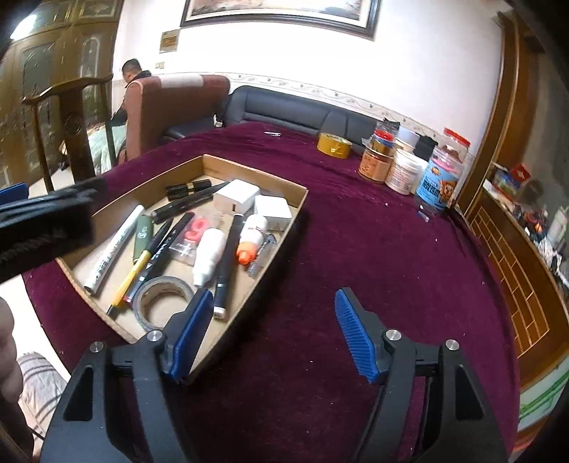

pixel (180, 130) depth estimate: 124.9 cm.
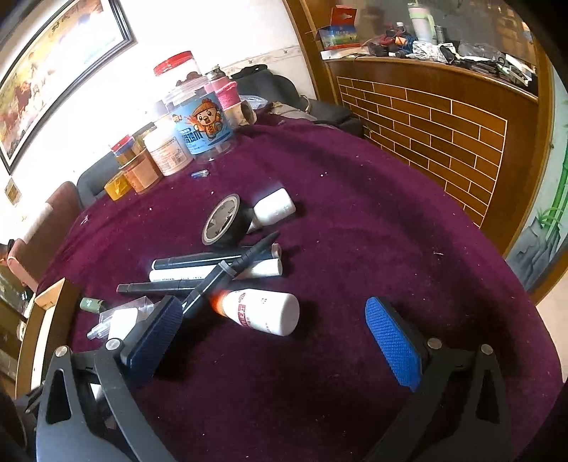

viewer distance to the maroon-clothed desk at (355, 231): 17.5 cm.
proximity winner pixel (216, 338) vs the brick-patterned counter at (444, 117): Pixel (216, 338).
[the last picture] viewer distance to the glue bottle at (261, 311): 12.4 cm.
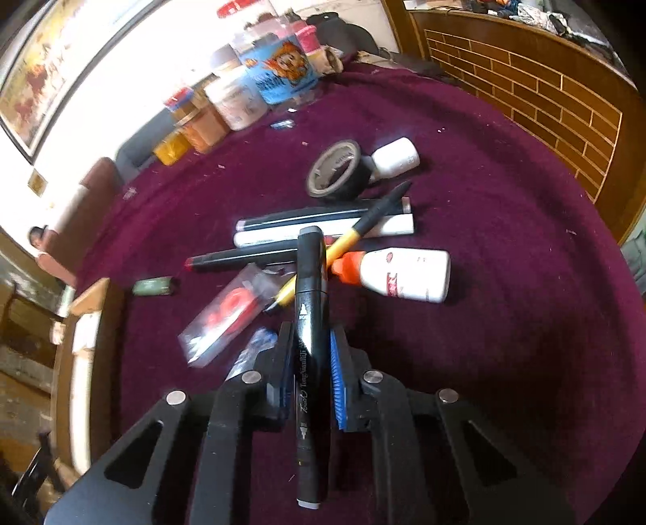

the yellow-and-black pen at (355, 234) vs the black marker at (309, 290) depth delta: 3.1 cm.
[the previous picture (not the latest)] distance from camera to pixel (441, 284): 11.5 cm.
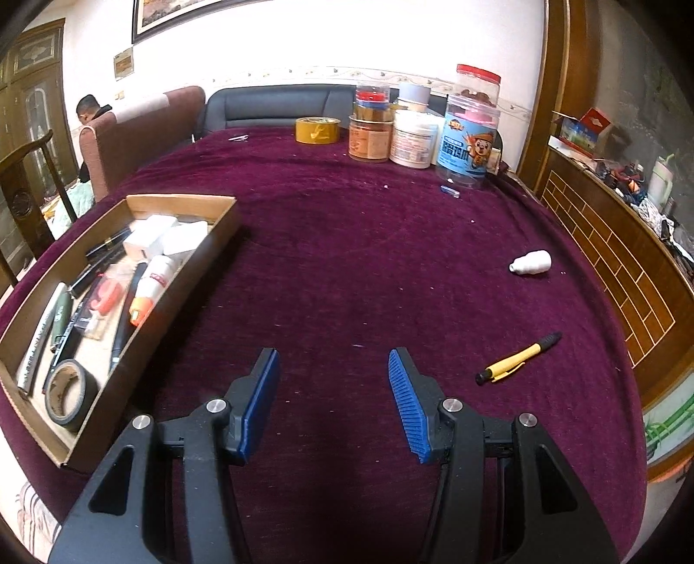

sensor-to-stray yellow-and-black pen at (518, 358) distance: 17.0 cm.
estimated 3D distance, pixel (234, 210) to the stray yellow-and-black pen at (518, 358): 30.1 cm.
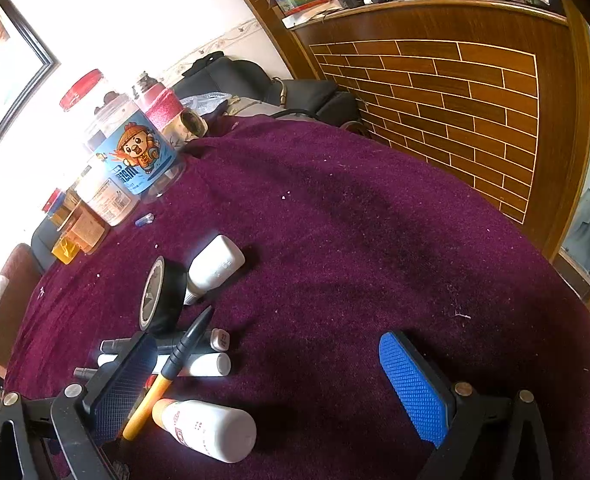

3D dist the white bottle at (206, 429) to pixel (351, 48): 99.6 cm.
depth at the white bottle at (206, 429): 8.5 cm.
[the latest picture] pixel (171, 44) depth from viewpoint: 111.6 cm.
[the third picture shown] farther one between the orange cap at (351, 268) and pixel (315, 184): Pixel (315, 184).
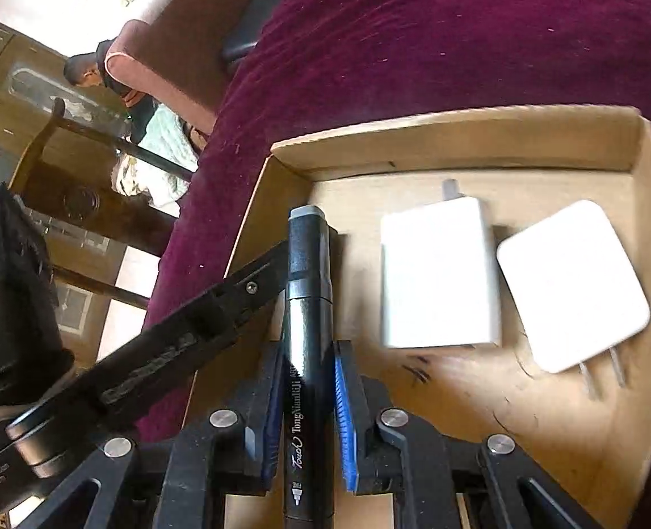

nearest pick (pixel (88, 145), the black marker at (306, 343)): The black marker at (306, 343).
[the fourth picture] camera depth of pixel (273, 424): 14.4 cm.
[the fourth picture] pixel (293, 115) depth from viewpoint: 127.9 cm.
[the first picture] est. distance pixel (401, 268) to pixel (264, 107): 157.1 cm.
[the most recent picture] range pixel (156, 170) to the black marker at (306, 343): 169.0 cm.
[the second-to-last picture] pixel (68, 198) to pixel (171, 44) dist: 138.4 cm.
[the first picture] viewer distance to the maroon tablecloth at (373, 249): 30.3 cm.
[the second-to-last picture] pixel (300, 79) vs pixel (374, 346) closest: Pixel (374, 346).
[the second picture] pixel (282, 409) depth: 9.9 cm.
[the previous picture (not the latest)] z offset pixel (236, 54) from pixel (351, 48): 60.2 cm.
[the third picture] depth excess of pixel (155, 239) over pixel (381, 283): 17.8 cm.
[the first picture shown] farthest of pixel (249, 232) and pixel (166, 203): Pixel (166, 203).
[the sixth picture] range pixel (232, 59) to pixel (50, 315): 126.8 cm.
